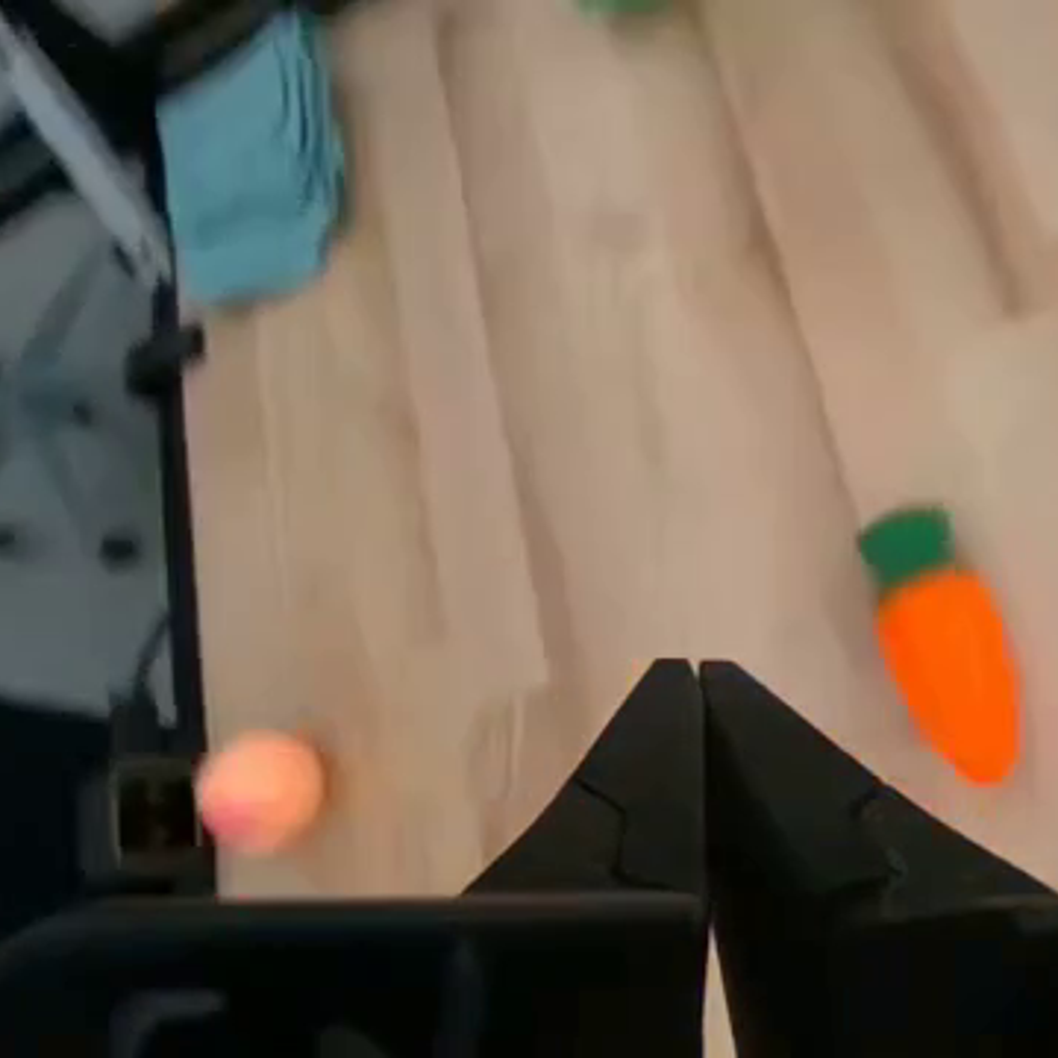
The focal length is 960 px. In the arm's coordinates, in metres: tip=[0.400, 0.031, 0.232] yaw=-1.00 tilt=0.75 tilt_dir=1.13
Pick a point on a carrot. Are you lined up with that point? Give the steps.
Carrot: pixel (936, 618)
Where the gripper would land, going straight down: (963, 756)
Offset right in the picture ≈ -0.004 m
Offset up in the picture ≈ 0.044 m
Picture right, in the arm's axes = (cos(yaw), sin(yaw)) = (cos(-1.00), sin(-1.00)) = (0.540, -0.841)
Picture up, in the arm's axes = (-sin(yaw), cos(yaw)) = (0.841, 0.540)
Move = offset right * picture right + offset up * picture up = -0.004 * (0.540, -0.841) + 0.044 * (0.841, 0.540) = (0.035, 0.027) m
New position = tip + move = (0.400, 0.031) + (0.035, 0.027) = (0.435, 0.058) m
Distance to move = sqrt(0.035^2 + 0.027^2) = 0.044 m
Lined up (within 0.02 m)? 0.044 >= 0.02, so no
